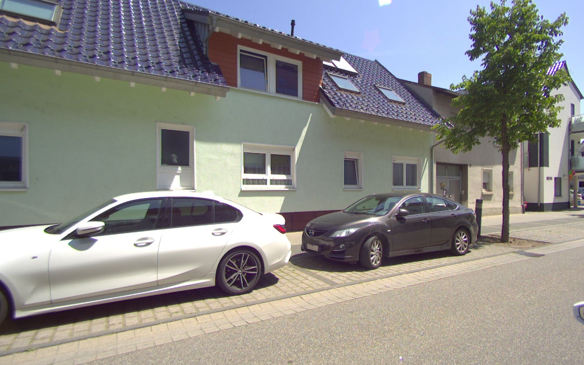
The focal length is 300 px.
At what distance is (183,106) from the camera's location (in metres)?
8.54

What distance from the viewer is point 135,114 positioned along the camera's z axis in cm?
790

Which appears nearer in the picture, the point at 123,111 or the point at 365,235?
the point at 365,235

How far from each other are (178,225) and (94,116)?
5.23 metres

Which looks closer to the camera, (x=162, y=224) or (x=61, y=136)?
(x=162, y=224)

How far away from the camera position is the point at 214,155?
8.95 metres

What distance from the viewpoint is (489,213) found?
54.8ft

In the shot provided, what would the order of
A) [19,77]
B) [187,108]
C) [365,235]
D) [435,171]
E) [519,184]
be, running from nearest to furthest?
[365,235] < [19,77] < [187,108] < [435,171] < [519,184]

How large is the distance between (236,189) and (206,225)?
5250 millimetres

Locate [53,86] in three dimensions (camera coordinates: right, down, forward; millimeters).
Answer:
(-5491, -2133, 7021)

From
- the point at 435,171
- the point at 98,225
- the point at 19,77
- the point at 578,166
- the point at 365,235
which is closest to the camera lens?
the point at 98,225

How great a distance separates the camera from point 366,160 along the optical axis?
40.2 feet

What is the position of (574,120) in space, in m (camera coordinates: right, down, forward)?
(21.83, -4.62, 23.21)

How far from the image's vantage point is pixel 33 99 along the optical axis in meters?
6.84

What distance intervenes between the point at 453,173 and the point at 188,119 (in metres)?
14.0

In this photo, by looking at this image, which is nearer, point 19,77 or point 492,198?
point 19,77

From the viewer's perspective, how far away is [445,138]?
10899 mm

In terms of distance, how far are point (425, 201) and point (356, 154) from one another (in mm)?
4778

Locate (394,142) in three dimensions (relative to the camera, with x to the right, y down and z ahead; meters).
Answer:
(4.47, -1.67, 13.14)

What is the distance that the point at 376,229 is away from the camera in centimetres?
607

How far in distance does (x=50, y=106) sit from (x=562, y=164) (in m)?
31.4

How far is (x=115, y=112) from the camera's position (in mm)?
7687

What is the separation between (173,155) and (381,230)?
20.0 feet
